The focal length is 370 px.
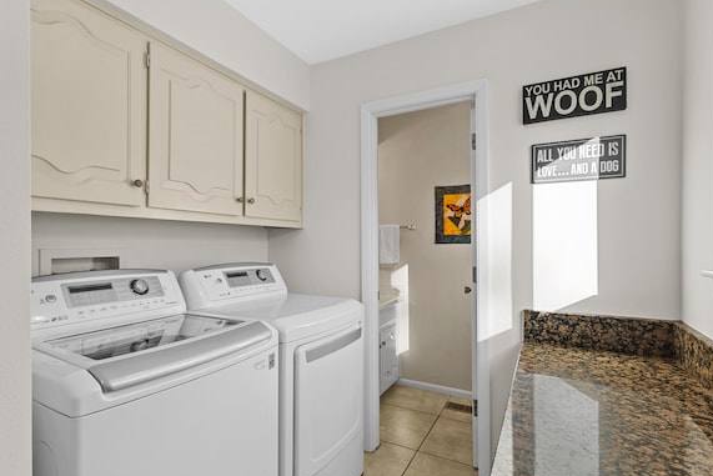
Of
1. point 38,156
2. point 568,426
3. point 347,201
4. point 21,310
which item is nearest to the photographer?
point 21,310

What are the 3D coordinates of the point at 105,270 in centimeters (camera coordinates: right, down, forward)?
(-103, 13, 149)

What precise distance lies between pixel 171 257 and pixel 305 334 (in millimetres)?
884

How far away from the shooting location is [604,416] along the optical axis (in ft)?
2.98

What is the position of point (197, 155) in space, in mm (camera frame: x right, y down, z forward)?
(-720, -373, 1662)

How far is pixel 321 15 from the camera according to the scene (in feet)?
6.19

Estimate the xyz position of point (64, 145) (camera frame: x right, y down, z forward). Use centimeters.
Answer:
(-95, -30, 118)

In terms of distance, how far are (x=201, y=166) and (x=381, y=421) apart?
6.68 feet

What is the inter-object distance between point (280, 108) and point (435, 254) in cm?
172

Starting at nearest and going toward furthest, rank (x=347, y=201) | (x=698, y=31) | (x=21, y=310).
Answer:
(x=21, y=310), (x=698, y=31), (x=347, y=201)

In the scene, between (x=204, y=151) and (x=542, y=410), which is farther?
(x=204, y=151)

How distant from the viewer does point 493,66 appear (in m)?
1.89

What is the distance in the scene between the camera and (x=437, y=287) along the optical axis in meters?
3.15

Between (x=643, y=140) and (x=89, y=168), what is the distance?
7.04 feet

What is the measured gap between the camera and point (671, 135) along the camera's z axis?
1568mm

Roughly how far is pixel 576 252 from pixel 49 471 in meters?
1.96

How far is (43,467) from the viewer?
846 millimetres

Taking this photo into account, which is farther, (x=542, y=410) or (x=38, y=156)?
(x=38, y=156)

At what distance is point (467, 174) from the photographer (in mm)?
3061

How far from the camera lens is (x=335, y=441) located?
1686mm

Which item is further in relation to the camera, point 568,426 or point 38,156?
point 38,156

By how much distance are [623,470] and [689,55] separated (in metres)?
1.55

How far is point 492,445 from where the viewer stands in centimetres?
190
